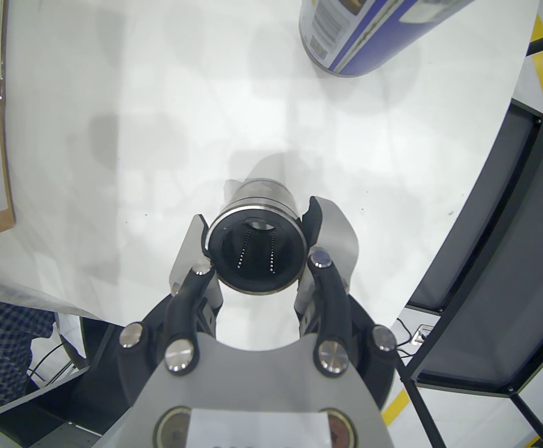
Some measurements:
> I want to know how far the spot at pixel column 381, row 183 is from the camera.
146 mm
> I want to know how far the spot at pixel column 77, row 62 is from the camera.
134 mm
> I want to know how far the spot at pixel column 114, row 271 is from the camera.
196 mm
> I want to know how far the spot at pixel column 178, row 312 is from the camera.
71 mm
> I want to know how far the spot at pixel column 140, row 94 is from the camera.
139 mm
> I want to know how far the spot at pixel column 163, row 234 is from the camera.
177 mm
